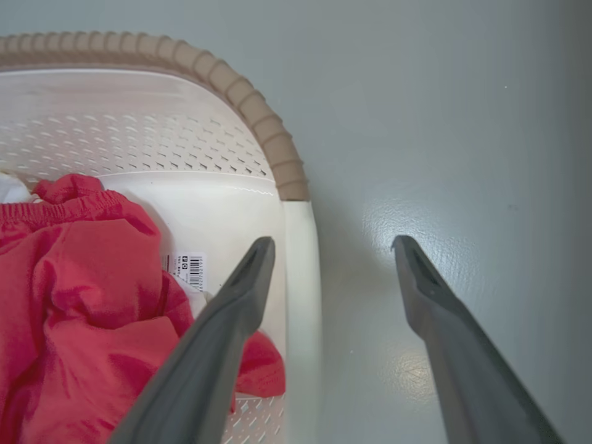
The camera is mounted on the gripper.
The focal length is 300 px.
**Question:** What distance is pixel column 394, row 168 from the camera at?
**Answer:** approx. 0.220 m

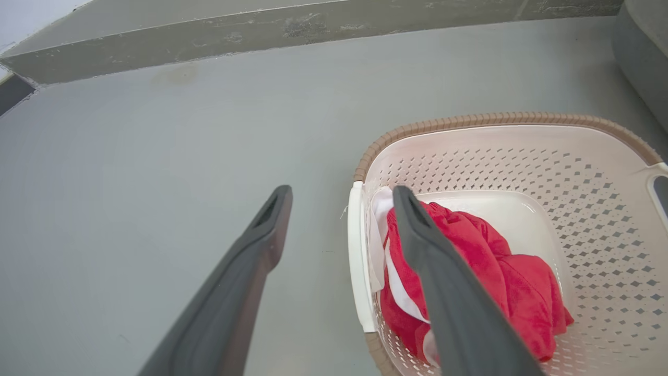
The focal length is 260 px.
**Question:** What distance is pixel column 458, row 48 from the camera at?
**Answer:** approx. 0.469 m

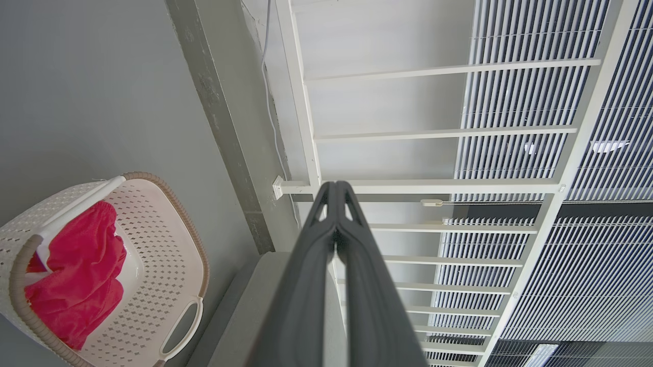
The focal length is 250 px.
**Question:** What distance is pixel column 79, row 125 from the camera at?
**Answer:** approx. 0.389 m

